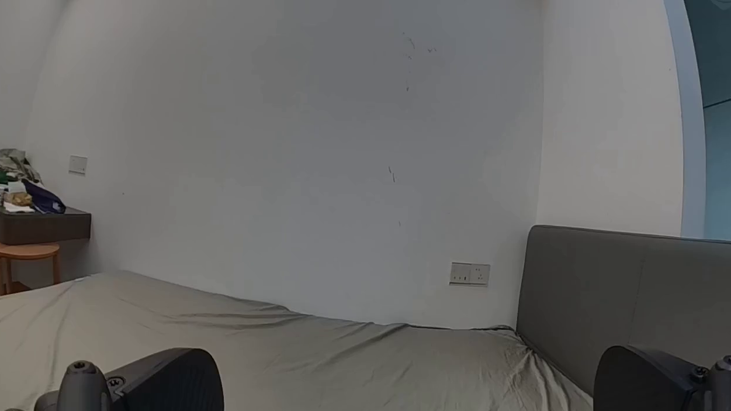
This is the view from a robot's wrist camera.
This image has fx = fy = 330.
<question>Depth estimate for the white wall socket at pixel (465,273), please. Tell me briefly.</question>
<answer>Along the camera's viewing axis, the white wall socket at pixel (465,273) is 142.9 centimeters out.</answer>
